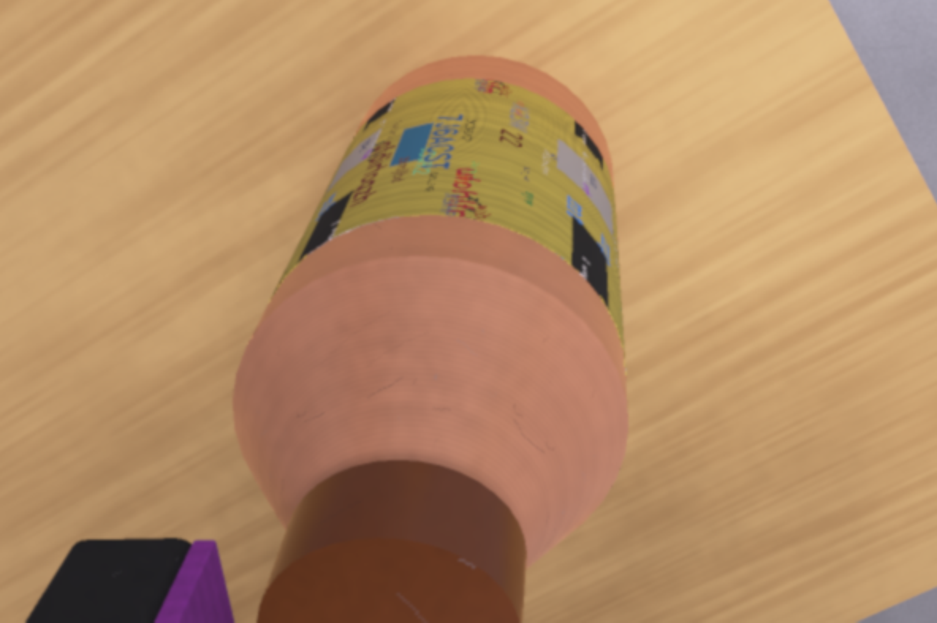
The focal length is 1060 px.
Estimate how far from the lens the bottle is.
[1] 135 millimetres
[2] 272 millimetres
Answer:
1
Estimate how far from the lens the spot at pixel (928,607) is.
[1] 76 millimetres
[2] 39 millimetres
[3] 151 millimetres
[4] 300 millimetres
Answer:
4
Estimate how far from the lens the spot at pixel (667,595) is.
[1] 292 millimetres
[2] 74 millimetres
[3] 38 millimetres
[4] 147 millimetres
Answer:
1
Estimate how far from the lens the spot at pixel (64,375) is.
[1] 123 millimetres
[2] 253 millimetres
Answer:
2
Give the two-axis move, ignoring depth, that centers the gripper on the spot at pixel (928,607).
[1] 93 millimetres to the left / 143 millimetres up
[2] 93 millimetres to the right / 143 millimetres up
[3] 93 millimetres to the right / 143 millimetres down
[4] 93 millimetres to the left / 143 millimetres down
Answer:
3
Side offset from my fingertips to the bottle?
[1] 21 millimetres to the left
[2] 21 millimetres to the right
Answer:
1
